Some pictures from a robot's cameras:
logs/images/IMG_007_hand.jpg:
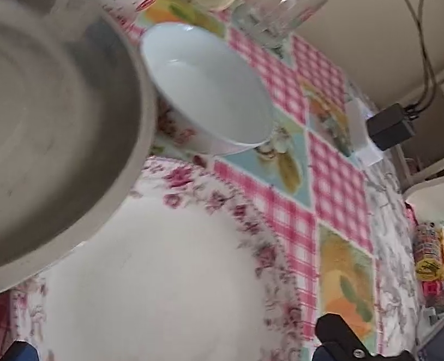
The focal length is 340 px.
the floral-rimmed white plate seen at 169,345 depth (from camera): 17.1 cm
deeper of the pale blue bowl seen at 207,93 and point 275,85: point 275,85
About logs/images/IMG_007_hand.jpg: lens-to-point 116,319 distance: 16.0 cm
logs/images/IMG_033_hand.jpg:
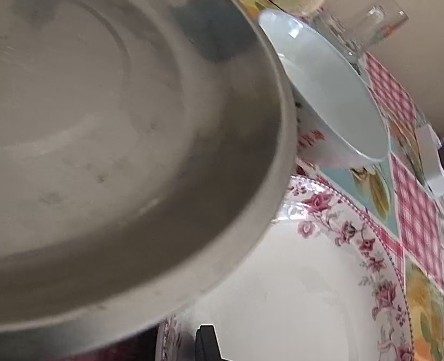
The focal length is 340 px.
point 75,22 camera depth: 13.7 cm
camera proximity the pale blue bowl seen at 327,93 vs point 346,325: point 346,325
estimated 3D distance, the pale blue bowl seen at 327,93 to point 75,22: 17.5 cm
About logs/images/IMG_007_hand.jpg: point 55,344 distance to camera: 13.0 cm
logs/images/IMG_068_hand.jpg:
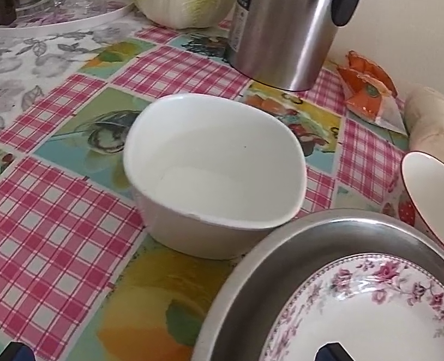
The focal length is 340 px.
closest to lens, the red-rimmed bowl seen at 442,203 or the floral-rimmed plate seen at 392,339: the floral-rimmed plate
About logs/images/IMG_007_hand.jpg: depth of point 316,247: 30.7 cm
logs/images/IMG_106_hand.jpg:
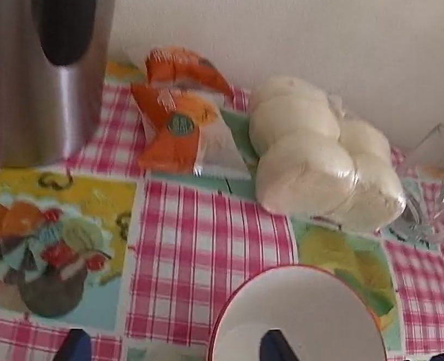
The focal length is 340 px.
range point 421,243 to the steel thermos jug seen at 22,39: 43.3 cm
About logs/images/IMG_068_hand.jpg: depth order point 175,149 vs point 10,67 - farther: point 10,67
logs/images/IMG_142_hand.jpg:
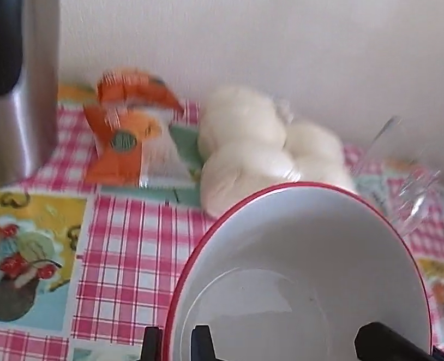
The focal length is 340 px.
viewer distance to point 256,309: 14.5 cm
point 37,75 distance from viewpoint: 21.7 cm
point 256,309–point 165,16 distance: 34.7 cm
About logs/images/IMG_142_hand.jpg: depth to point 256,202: 11.7 cm
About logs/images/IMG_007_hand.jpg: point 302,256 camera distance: 28.7 cm
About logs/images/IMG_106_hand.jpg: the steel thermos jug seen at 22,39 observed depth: 16.4 cm
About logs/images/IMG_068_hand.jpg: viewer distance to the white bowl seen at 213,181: 26.5 cm
